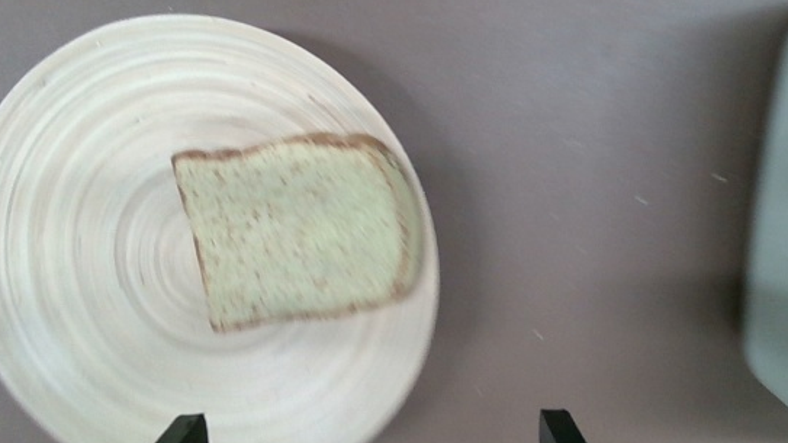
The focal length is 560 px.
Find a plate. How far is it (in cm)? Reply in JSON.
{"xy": [80, 279], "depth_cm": 37.5}
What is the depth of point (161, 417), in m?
0.38
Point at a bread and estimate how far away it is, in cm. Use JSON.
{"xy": [306, 222], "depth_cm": 33.0}
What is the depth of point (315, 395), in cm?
36.3
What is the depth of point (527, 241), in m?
0.36
